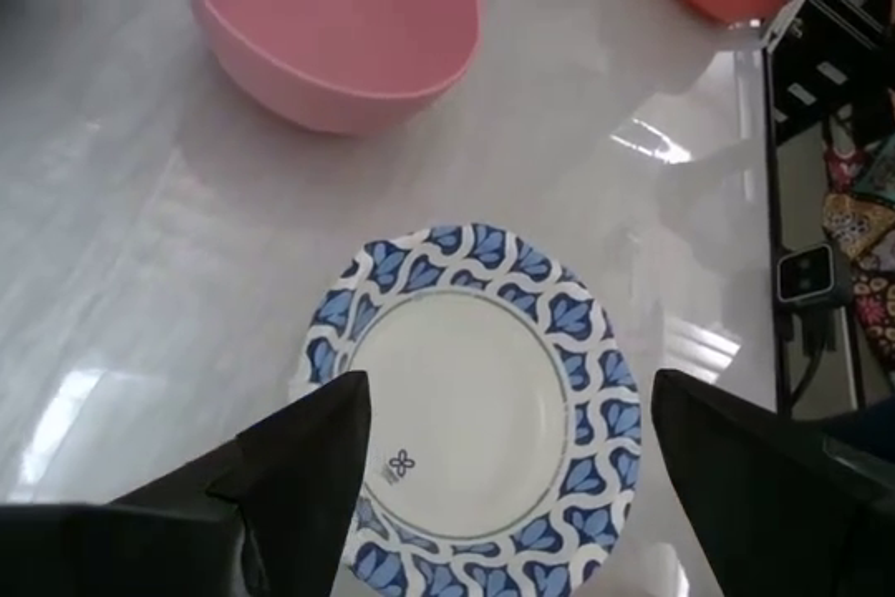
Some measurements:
Move the end effector until it points at the pink bowl near (345,63) — how far in each direction, sideways and vertical? Reply in plain English. Answer: The gripper is lined up with the pink bowl near (345,63) once it moves 8.0cm left and 8.1cm up.
Moving forward 13cm along where it's aimed, does the hand stay short of the pink bowl near (345,63)? Reply YES or NO. Answer: YES
